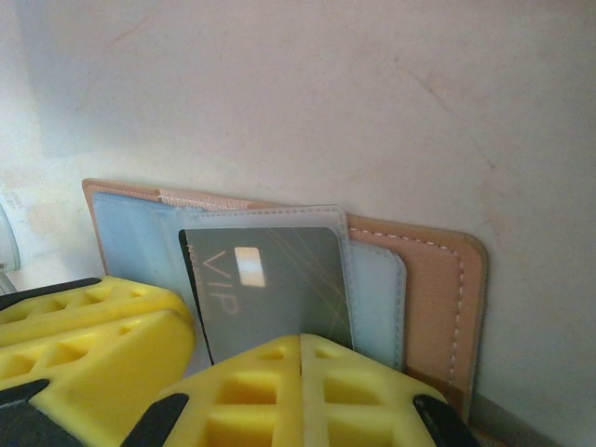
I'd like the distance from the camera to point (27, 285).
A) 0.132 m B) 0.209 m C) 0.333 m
C

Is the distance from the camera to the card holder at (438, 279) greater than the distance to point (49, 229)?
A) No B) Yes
A

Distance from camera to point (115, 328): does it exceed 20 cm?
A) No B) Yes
A

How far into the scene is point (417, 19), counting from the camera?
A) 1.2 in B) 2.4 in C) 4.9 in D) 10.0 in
B

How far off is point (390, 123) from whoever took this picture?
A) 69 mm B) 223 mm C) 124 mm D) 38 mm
A

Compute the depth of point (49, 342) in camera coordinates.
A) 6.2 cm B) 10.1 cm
B

